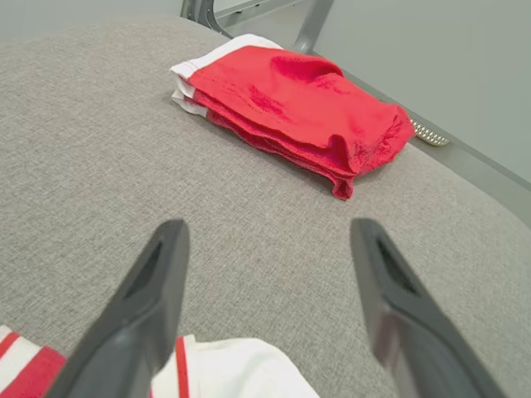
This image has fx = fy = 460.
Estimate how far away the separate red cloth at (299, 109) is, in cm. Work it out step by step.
True span ≈ 16.2 cm
Edges: (208, 56), (388, 161)
Apparent span = √((388 − 208)² + (161 − 56)²) = 208 px
Depth = focal length × true span ÷ apparent span = 460 × 16.2 ÷ 208 = 35.8 cm
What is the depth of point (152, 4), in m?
0.969
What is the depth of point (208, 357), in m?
0.171
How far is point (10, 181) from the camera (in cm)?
24.5
